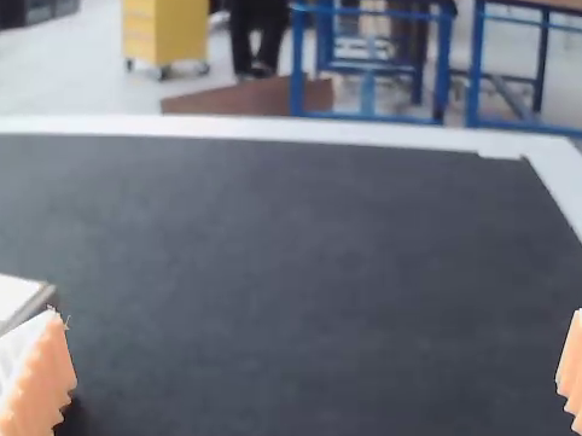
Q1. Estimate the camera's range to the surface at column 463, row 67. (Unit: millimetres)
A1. Looks like 4749 millimetres.

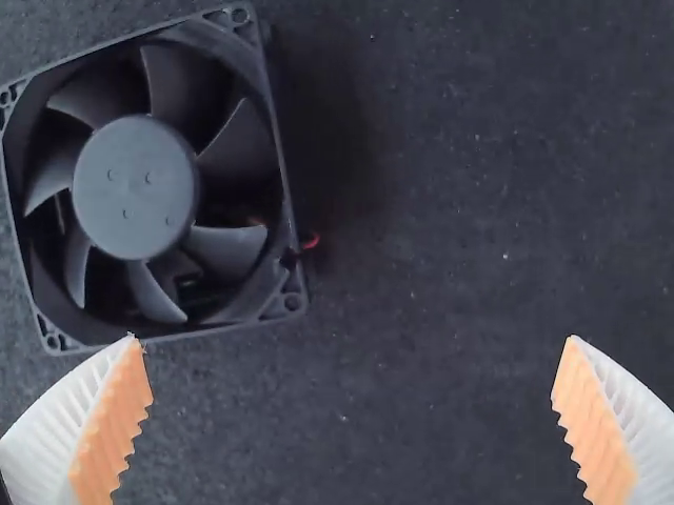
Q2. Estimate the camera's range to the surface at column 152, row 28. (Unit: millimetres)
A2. Looks like 146 millimetres.

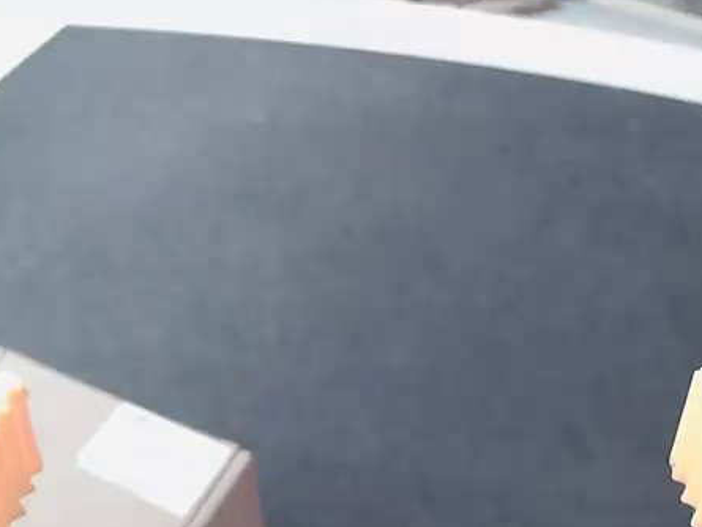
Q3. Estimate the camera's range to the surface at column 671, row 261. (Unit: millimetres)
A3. Looks like 672 millimetres.

